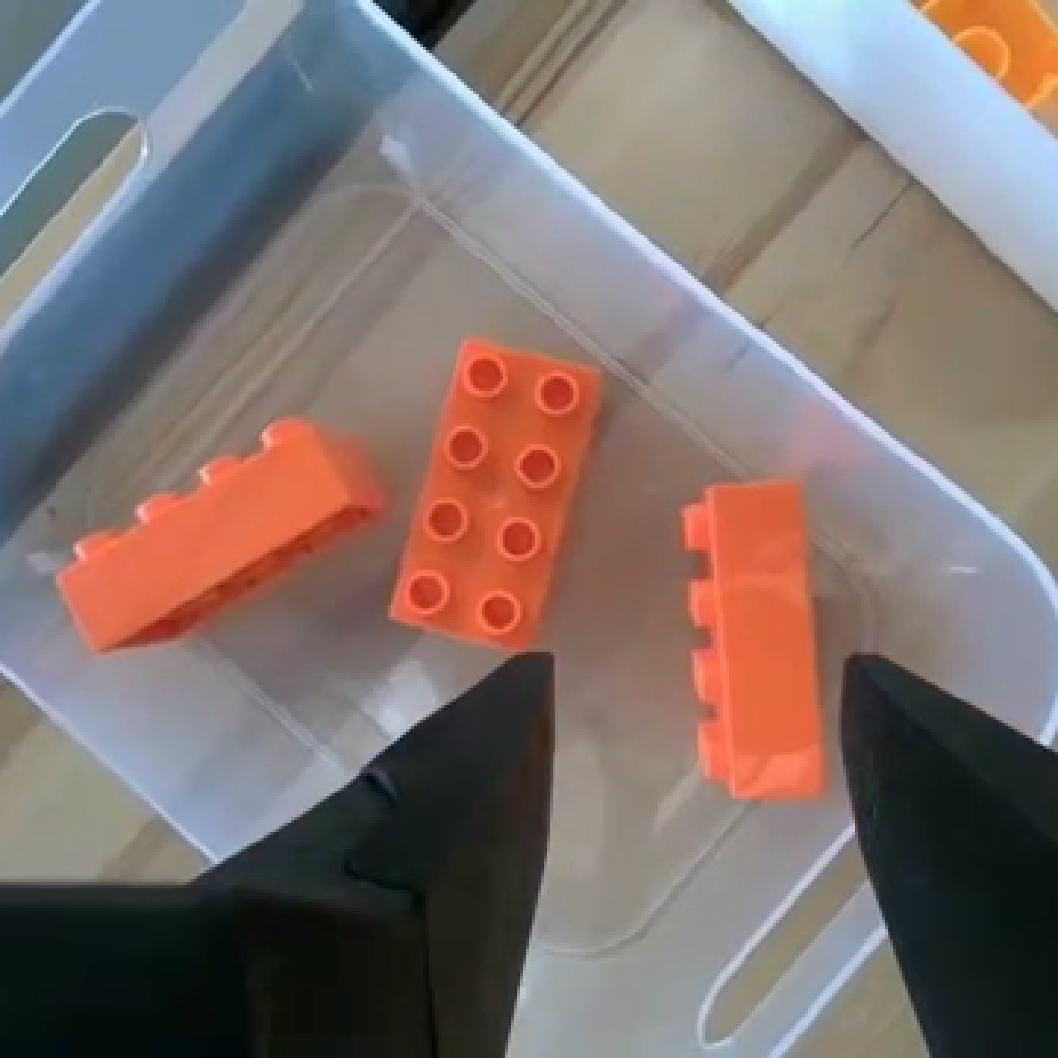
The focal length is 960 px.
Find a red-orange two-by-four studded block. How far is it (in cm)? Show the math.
Location: (512, 442)
Edge pixels: (458, 635), (535, 357)
Size in the image = √((535 − 458)² + (635 − 357)²) = 288 px
Actual size ≈ 6.1 cm
Distance = focal length × actual size ÷ size in the image = 960 × 6.1 ÷ 288 = 20.3 cm
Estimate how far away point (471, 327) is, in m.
0.23
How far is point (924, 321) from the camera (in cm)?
22.5
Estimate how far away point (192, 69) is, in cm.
17.4
